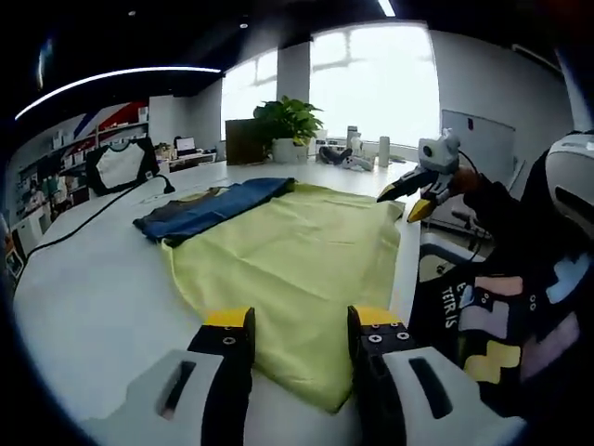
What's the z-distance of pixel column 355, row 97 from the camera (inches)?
83.4 inches

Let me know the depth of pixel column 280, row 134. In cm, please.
92.4 centimetres

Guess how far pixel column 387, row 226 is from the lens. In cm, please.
25.0 centimetres

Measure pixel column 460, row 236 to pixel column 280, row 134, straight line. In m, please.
2.178 metres

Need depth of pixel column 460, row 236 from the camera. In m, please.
1.706 metres

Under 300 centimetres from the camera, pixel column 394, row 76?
yes

